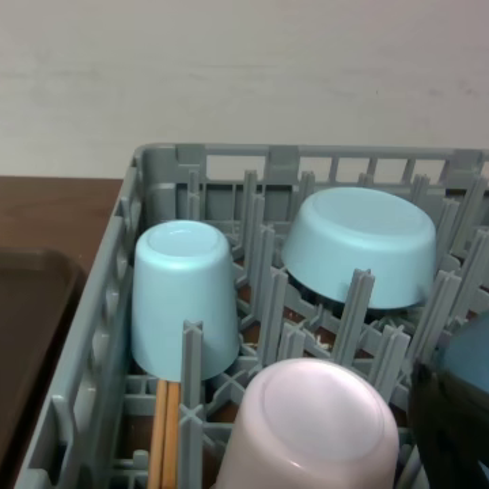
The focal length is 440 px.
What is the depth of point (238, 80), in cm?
54.6
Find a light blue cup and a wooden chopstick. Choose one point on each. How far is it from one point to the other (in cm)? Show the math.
Light blue cup: pixel (184, 276), depth ≈ 24.9 cm
Wooden chopstick: pixel (156, 447), depth ≈ 24.4 cm
Difference in the image plane ≈ 9.6 cm
Depth difference = 24.9 - 24.4 = 0.5 cm
Straight-line distance = sqrt(difference in the image plane^2 + depth difference^2) = sqrt(9.6^2 + 0.5^2) = 9.6 cm
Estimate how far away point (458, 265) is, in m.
0.403
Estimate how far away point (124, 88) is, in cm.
55.8
